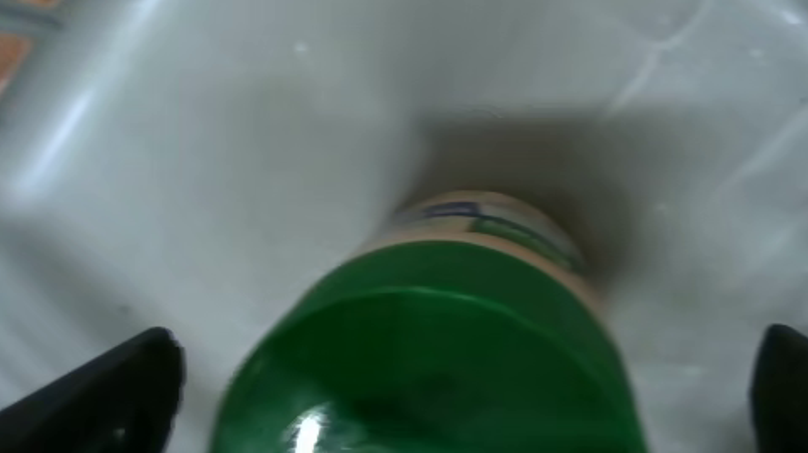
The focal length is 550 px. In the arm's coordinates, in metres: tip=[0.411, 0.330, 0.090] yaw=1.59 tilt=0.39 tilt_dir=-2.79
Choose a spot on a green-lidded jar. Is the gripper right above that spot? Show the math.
Green-lidded jar: pixel (439, 361)
Where the gripper would land: (445, 359)
Error right in the picture ≈ 0.001 m
Error up in the picture ≈ 0.008 m
Picture right, in the arm's axes = (cos(yaw), sin(yaw)) = (cos(1.59), sin(1.59)) = (-0.019, 1.000)
Picture up, in the arm's axes = (-sin(yaw), cos(yaw)) = (-1.000, -0.019)
Move = error right * picture right + error up * picture up = 0.001 * (-0.019, 1.000) + 0.008 * (-1.000, -0.019) = (-0.008, 0.001) m
Target = tip + move = (0.411, 0.330) + (-0.008, 0.001) = (0.403, 0.331) m
Length of the move = sqrt((-0.008)^2 + 0.001^2) = 0.008 m
Lined up (within 0.02 m)? 0.008 < 0.02, so yes
